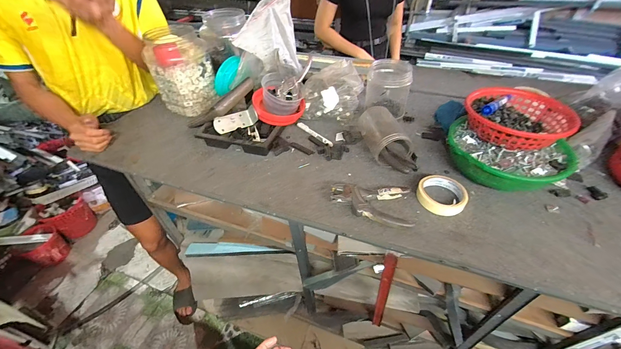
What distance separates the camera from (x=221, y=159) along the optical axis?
0.658 m

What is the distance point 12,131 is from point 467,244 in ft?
7.540

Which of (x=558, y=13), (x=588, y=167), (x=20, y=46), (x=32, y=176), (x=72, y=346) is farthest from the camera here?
(x=558, y=13)

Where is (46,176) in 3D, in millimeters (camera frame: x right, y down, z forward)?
(-1578, 9, 1572)

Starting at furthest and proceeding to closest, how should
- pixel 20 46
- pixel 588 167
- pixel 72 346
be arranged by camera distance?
pixel 72 346, pixel 20 46, pixel 588 167

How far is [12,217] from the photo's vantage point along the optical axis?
5.061 feet

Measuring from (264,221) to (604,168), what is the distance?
81.6 centimetres

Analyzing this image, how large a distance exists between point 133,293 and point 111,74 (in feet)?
3.987

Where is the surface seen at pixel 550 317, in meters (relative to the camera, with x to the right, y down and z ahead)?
(0.534, 0.319, 0.585)

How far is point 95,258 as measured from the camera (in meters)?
1.599

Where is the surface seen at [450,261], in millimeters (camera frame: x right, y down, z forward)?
(243, 151, 457)

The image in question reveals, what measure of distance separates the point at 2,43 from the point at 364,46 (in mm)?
1298

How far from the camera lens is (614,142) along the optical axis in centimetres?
63.0

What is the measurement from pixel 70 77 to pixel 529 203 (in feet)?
3.973

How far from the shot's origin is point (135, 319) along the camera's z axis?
1337mm

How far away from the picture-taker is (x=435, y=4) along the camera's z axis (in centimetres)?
208.9

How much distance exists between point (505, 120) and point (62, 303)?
2090mm

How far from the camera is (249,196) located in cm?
57.9

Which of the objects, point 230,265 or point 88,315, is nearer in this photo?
point 230,265

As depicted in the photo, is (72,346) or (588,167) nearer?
(588,167)

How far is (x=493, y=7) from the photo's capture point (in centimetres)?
196.1

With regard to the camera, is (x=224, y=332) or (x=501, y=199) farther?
(x=224, y=332)

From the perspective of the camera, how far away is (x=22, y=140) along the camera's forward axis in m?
1.529
